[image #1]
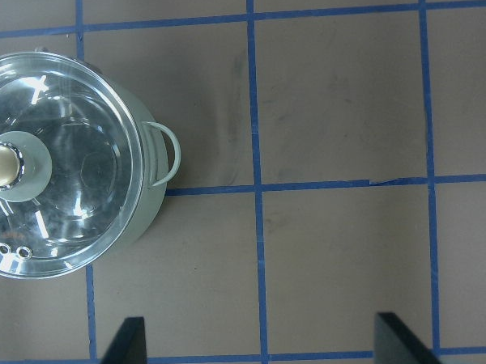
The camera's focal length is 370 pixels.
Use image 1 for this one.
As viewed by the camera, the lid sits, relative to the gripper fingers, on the left.
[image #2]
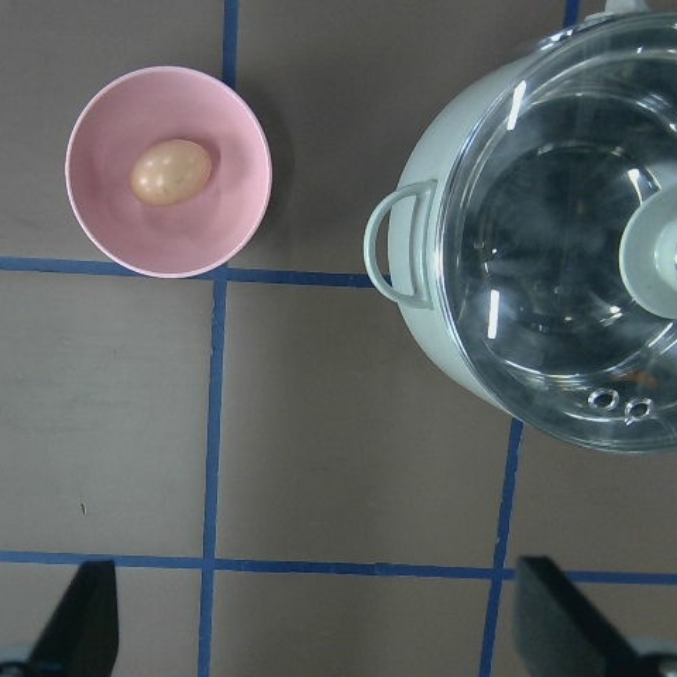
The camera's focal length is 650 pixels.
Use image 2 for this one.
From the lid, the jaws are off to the left as seen in the photo.
